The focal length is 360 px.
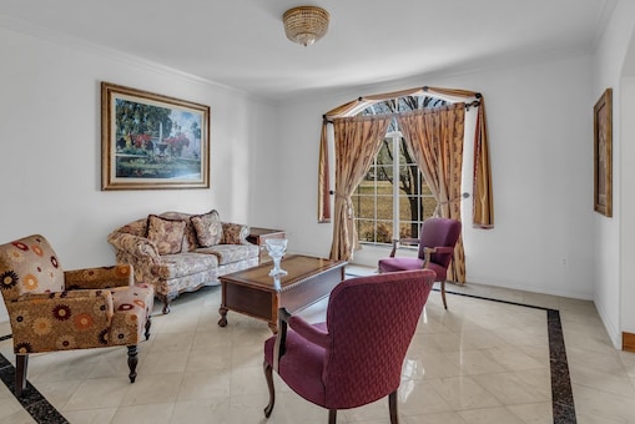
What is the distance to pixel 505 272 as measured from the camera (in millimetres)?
4594

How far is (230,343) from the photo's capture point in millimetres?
2887

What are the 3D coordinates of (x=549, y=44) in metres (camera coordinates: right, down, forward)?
(2.39, -1.75, 3.83)

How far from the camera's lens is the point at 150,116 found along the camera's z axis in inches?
160

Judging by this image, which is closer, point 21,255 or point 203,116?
point 21,255

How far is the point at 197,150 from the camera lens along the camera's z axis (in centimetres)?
474

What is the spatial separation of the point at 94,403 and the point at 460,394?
2.18 meters

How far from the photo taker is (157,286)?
3380 mm

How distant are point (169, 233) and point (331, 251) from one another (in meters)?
2.64

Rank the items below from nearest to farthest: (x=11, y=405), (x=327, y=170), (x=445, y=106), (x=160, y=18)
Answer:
(x=11, y=405)
(x=160, y=18)
(x=445, y=106)
(x=327, y=170)

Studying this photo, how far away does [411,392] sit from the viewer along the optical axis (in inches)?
90.9

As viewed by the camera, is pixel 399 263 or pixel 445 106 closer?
pixel 399 263

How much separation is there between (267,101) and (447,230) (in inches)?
143

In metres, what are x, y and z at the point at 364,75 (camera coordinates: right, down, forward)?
(0.62, -1.83, 4.74)

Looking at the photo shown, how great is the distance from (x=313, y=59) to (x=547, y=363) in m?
3.55

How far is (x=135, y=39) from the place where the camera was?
11.0 ft

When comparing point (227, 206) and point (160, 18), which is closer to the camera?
point (160, 18)

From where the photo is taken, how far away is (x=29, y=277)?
7.04ft

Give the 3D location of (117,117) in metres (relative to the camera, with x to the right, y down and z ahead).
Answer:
(-2.25, -1.06, 3.76)

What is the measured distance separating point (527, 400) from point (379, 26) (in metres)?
3.03

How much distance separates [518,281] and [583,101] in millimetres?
2129

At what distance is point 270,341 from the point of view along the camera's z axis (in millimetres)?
1947

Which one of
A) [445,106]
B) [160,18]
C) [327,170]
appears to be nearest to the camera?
[160,18]
